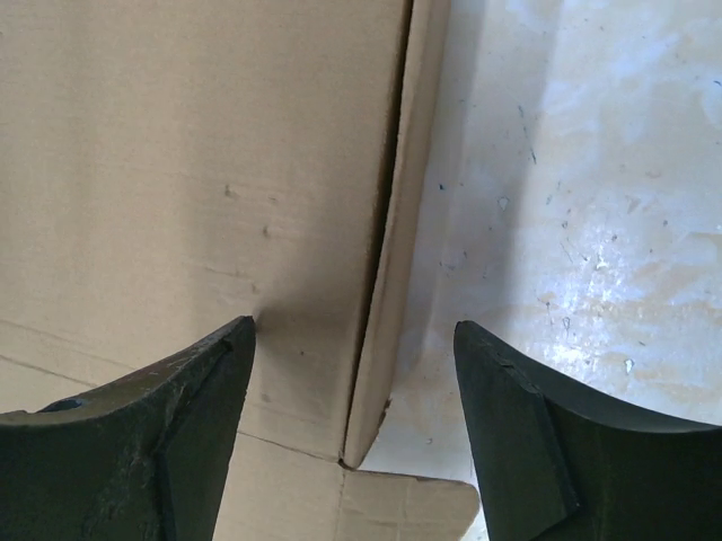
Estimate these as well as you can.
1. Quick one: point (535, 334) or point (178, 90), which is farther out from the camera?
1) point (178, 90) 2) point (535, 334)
2
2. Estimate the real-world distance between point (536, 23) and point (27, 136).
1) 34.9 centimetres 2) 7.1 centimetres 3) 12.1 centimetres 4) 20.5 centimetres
4
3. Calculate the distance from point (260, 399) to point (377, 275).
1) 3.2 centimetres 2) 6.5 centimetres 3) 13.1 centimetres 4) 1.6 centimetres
2
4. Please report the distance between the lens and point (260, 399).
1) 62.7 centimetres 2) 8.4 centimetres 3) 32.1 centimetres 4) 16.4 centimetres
4
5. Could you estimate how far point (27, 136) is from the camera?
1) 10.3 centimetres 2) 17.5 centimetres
2
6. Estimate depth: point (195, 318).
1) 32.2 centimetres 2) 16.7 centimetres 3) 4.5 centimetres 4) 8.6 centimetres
2
